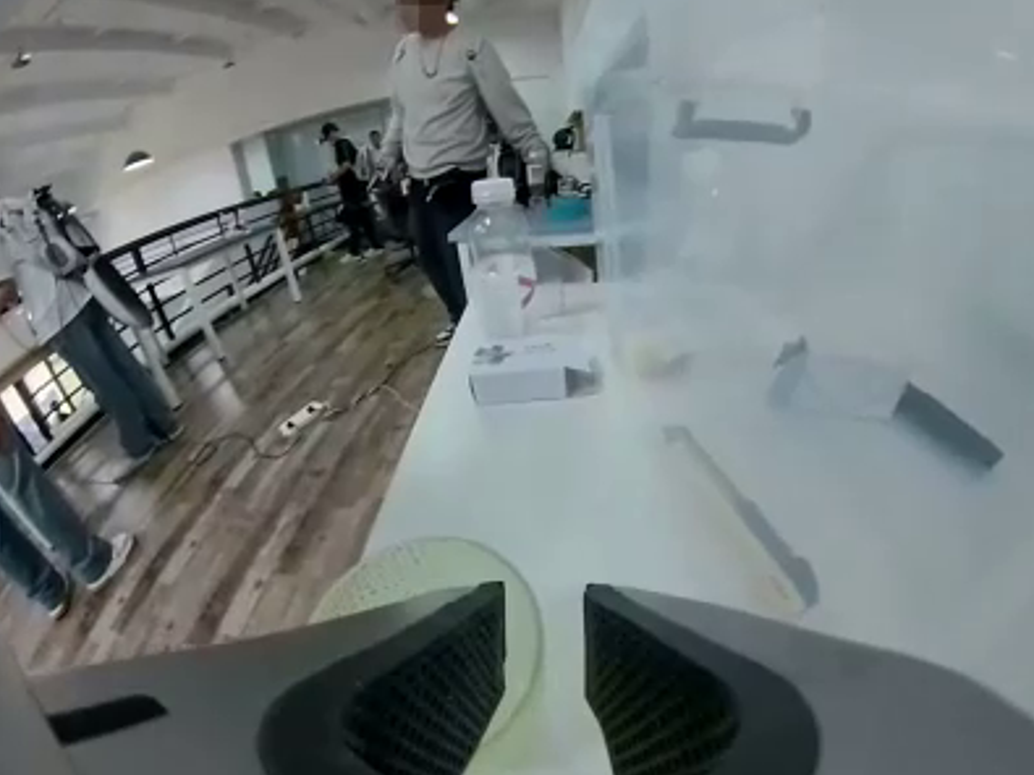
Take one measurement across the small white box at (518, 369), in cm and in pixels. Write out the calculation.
Real span ~ 10.9 cm
Endpoints: (469, 374), (591, 364)
Apparent span = sqrt((591 - 469)**2 + (374 - 364)**2) = 122 px
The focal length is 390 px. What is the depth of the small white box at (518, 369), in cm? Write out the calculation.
Depth = focal length * real span / apparent span = 390 * 10.9 / 122 = 34.8 cm
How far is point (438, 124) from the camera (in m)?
1.205
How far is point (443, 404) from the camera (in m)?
0.364
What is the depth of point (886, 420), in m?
0.285
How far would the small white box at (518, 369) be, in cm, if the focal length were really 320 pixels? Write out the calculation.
Depth = focal length * real span / apparent span = 320 * 10.9 / 122 = 28.6 cm
